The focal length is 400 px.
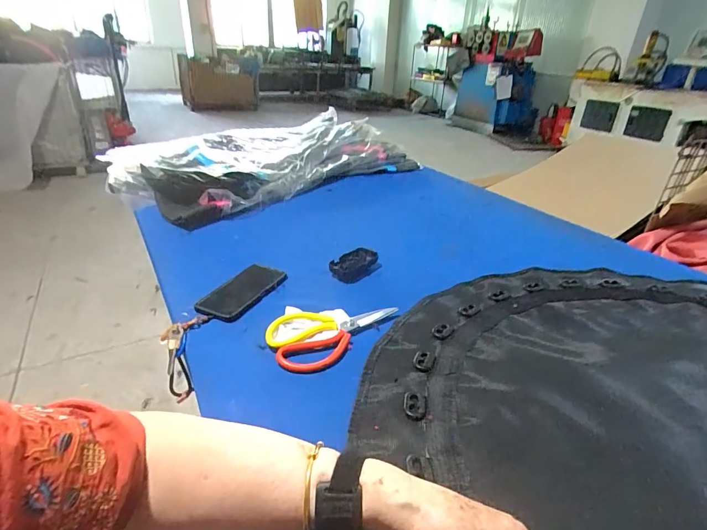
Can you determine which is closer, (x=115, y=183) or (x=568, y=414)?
(x=568, y=414)

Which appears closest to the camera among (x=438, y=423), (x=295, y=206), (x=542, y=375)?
(x=438, y=423)

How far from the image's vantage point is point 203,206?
100.5 cm

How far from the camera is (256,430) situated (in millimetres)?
336

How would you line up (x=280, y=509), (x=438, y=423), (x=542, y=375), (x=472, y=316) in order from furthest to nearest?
(x=472, y=316) → (x=542, y=375) → (x=438, y=423) → (x=280, y=509)

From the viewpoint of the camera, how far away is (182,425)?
334 millimetres

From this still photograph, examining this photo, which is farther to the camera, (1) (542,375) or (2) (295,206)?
(2) (295,206)

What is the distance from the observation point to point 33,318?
1942 millimetres

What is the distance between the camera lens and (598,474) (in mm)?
409

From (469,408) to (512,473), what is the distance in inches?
3.41

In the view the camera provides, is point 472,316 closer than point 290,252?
Yes

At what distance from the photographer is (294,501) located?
298 millimetres

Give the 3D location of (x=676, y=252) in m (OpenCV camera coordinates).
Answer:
(1.117, -0.043, 1.382)

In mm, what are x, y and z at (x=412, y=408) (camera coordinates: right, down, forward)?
(71, 173, 483)

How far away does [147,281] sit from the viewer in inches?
80.14

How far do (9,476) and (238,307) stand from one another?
42.1 centimetres

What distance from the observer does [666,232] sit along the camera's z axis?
1.391 metres

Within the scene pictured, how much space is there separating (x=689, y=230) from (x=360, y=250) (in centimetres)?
131.8

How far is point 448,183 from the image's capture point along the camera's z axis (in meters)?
1.347

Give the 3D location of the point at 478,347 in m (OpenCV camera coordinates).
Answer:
(0.185, 0.122, 0.592)

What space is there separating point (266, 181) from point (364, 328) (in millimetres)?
640

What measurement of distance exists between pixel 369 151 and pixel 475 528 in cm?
135.3

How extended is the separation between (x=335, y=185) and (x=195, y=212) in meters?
0.450
